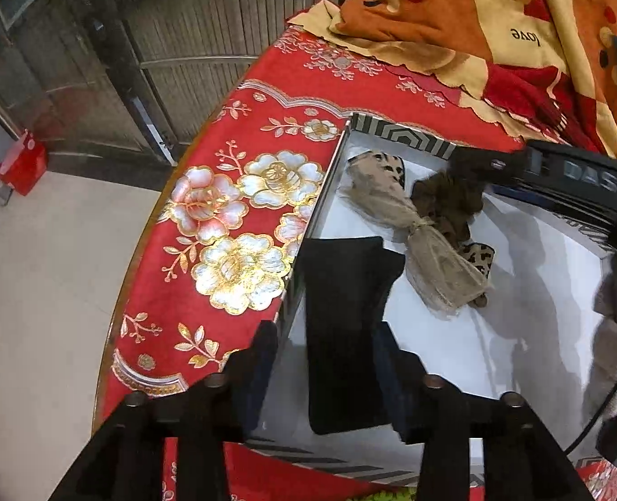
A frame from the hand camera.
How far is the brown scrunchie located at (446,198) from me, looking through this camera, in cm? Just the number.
17.7
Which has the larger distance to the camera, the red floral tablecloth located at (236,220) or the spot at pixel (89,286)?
spot at pixel (89,286)
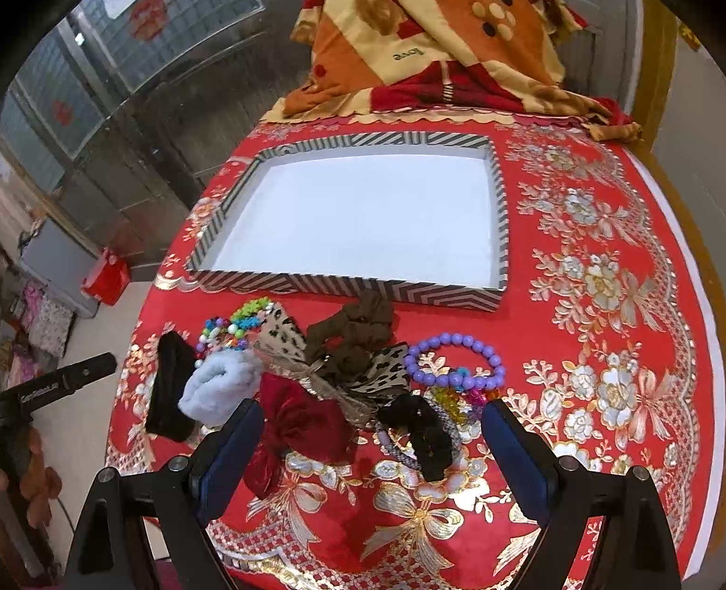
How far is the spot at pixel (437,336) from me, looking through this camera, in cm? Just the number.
22.5
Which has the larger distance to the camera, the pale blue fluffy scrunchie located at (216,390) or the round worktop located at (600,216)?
round worktop
